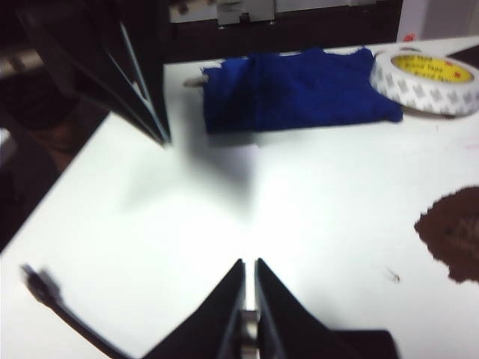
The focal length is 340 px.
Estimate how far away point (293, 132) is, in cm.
33.7
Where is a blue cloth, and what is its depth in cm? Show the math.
Position in the image: (315, 87)
Opposite edges: (204, 95), (369, 83)
Size in pixels = √((369 − 204)² + (95 − 83)²) = 165 px
Physical size ≈ 18.6 cm
Distance = focal length × physical size / size in pixels = 340 × 18.6 / 165 = 38.3 cm
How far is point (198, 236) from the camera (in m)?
0.245
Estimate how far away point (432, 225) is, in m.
0.241
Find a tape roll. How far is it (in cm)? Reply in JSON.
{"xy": [429, 84], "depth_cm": 31.9}
